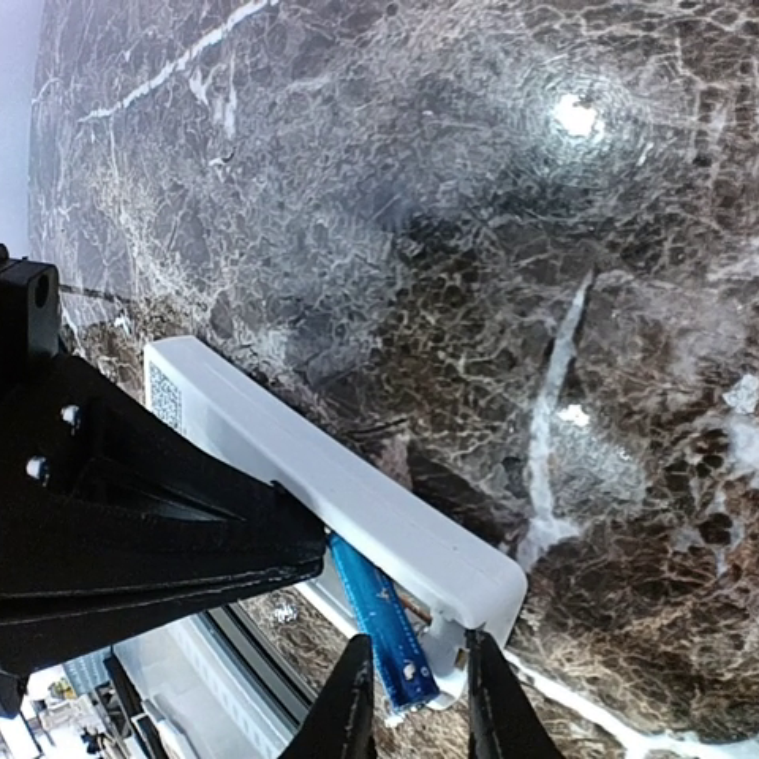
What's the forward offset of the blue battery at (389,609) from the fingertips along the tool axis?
roughly 1.2 centimetres
